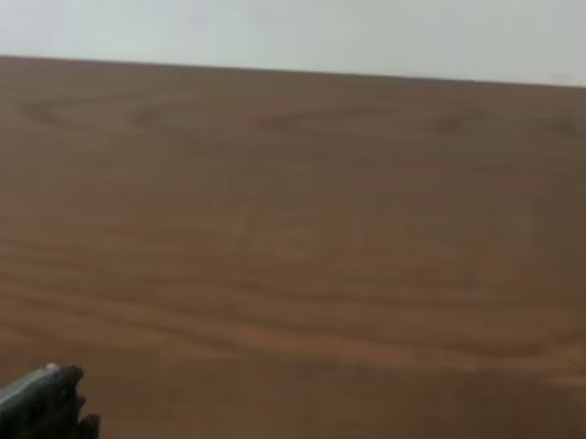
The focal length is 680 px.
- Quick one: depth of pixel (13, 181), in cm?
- 48.3 centimetres
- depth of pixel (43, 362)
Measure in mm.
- 342 millimetres
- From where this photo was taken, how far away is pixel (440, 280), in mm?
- 368 millimetres
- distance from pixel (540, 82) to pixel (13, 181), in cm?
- 42.6 centimetres
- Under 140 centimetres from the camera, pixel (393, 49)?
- yes
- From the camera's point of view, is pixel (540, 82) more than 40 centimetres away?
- yes
